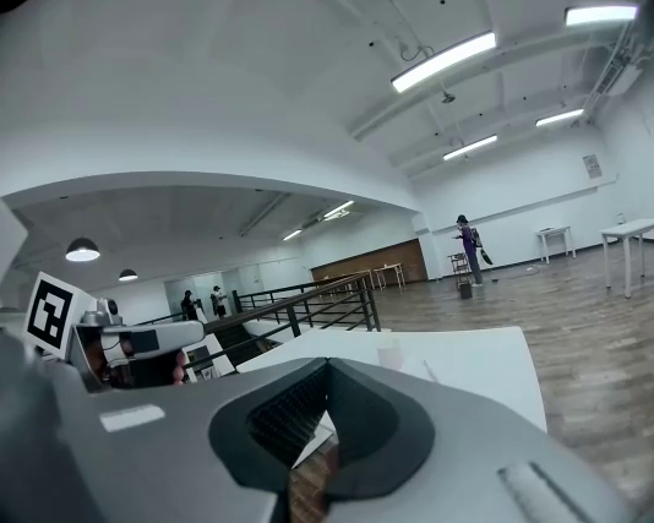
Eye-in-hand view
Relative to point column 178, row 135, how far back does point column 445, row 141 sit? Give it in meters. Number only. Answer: 2.12
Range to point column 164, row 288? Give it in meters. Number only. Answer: 5.07
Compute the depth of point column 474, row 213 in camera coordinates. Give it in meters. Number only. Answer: 4.02
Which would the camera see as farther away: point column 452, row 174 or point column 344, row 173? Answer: point column 452, row 174
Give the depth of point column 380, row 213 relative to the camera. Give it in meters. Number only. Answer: 5.90
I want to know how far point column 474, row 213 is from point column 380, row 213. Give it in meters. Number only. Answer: 2.84
